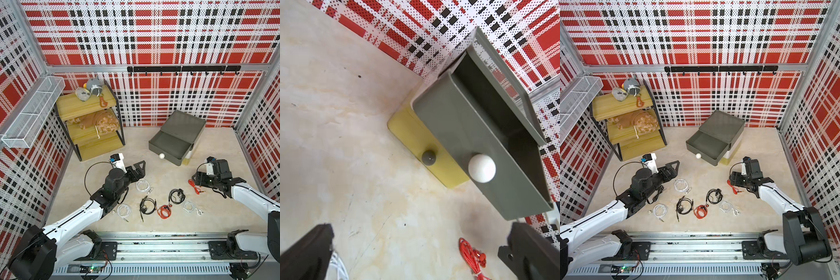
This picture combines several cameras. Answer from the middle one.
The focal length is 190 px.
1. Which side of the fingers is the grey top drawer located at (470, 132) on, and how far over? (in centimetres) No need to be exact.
right: 5
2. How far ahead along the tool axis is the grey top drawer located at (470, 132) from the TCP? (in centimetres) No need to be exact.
12
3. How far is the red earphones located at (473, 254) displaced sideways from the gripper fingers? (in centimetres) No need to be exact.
right: 10
